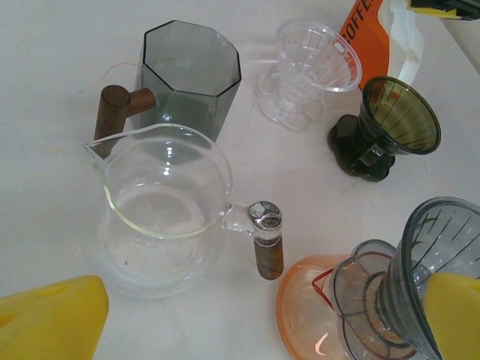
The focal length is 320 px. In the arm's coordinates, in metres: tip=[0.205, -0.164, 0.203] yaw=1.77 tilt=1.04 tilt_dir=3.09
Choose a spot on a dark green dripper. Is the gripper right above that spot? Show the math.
Dark green dripper: pixel (397, 124)
Going straight down, the gripper lands at: (171, 335)
Offset right in the picture ≈ 0.238 m
Offset up in the picture ≈ 0.238 m
Picture right, in the arm's axes = (cos(yaw), sin(yaw)) = (cos(1.77), sin(1.77)) = (-0.198, 0.980)
Picture up, in the arm's axes = (-sin(yaw), cos(yaw)) = (-0.980, -0.198)
Move = offset right · picture right + offset up · picture up = 0.238 · (-0.198, 0.980) + 0.238 · (-0.980, -0.198) = (-0.280, 0.186) m
Goal = tip + move = (0.205, -0.164) + (-0.280, 0.186) = (-0.075, 0.022) m
Length of the move = √((-0.280)² + 0.186²) = 0.336 m
Lined up (within 0.02 m)? 0.336 ≥ 0.02, so no
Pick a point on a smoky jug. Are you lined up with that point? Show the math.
Smoky jug: pixel (190, 71)
Going straight down, the gripper lands at: (171, 335)
Offset right in the picture ≈ -0.023 m (measured in the arm's xy plane; from this camera angle, the point appears right of the landing spot)
Offset up in the picture ≈ 0.178 m
Picture right, in the arm's axes = (cos(yaw), sin(yaw)) = (cos(1.77), sin(1.77)) = (-0.198, 0.980)
Picture up, in the arm's axes = (-sin(yaw), cos(yaw)) = (-0.980, -0.198)
Move = offset right · picture right + offset up · picture up = -0.023 · (-0.198, 0.980) + 0.178 · (-0.980, -0.198) = (-0.170, -0.058) m
Goal = tip + move = (0.205, -0.164) + (-0.170, -0.058) = (0.035, -0.222) m
Length of the move = √((-0.170)² + (-0.058)²) = 0.180 m
Lined up (within 0.02 m)? 0.180 ≥ 0.02, so no
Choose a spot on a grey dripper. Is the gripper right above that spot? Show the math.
Grey dripper: pixel (457, 253)
Going straight down, the gripper lands at: (171, 335)
Offset right in the picture ≈ 0.155 m
Offset up in the picture ≈ 0.042 m
Picture right, in the arm's axes = (cos(yaw), sin(yaw)) = (cos(1.77), sin(1.77)) = (-0.198, 0.980)
Picture up, in the arm's axes = (-sin(yaw), cos(yaw)) = (-0.980, -0.198)
Move = offset right · picture right + offset up · picture up = 0.155 · (-0.198, 0.980) + 0.042 · (-0.980, -0.198) = (-0.072, 0.144) m
Goal = tip + move = (0.205, -0.164) + (-0.072, 0.144) = (0.133, -0.020) m
Length of the move = √((-0.072)² + 0.144²) = 0.161 m
Lined up (within 0.02 m)? 0.161 ≥ 0.02, so no
